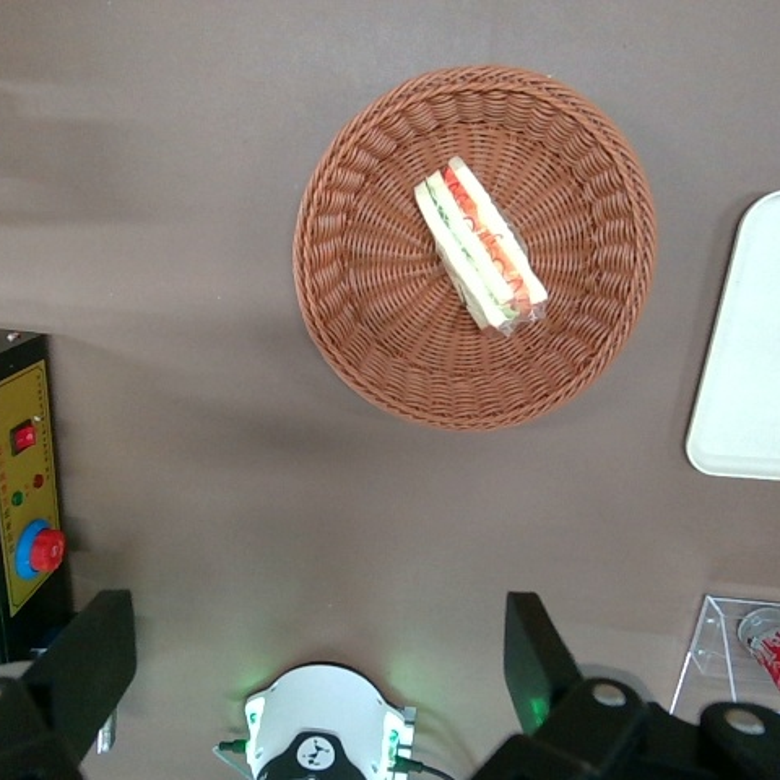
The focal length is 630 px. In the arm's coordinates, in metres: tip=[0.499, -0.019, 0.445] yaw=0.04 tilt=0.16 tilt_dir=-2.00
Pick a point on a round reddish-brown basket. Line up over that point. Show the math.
Round reddish-brown basket: at (368, 309)
Spot straight below the gripper: (389, 311)
Error right in the picture ≈ -0.020 m
Error up in the picture ≈ 0.002 m
Picture right, in the arm's axes = (cos(yaw), sin(yaw)) = (cos(0.04), sin(0.04)) = (0.999, 0.040)
Picture up, in the arm's axes = (-sin(yaw), cos(yaw)) = (-0.040, 0.999)
Move = error right × picture right + error up × picture up = -0.020 × (0.999, 0.040) + 0.002 × (-0.040, 0.999) = (-0.020, 0.001) m
New position = tip + move = (0.499, -0.019) + (-0.020, 0.001) = (0.479, -0.018) m
Distance to move = √((-0.020)² + 0.001²) = 0.02002 m
Lined up already (within 0.02 m)? 0.02002 ≥ 0.02, so no
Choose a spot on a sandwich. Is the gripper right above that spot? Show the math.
Sandwich: at (481, 254)
Spot straight below the gripper: (389, 311)
Error right in the picture ≈ 0.072 m
Error up in the picture ≈ 0.057 m
Picture right, in the arm's axes = (cos(yaw), sin(yaw)) = (cos(0.04), sin(0.04)) = (0.999, 0.040)
Picture up, in the arm's axes = (-sin(yaw), cos(yaw)) = (-0.040, 0.999)
Move = error right × picture right + error up × picture up = 0.072 × (0.999, 0.040) + 0.057 × (-0.040, 0.999) = (0.070, 0.060) m
New position = tip + move = (0.499, -0.019) + (0.070, 0.060) = (0.569, 0.041) m
Distance to move = √(0.070² + 0.060²) = 0.092 m
Lined up (within 0.02 m)? 0.092 ≥ 0.02, so no
